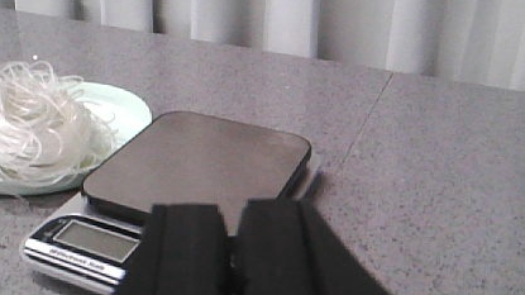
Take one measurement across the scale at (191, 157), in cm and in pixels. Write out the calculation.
True size ~ 21.8 cm
Edge pixels: (25, 261), (280, 131)
Apparent size = sqrt((280 - 25)**2 + (261 - 131)**2) = 286 px
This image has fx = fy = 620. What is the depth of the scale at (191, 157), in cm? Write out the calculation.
Distance = focal length * true size / apparent size = 620 * 21.8 / 286 = 47.3 cm
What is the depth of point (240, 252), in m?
0.095
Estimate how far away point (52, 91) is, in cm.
50.8
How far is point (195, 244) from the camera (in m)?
0.094
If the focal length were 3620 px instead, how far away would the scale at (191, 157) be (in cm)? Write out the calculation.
Distance = focal length * true size / apparent size = 3620 * 21.8 / 286 = 275.9 cm
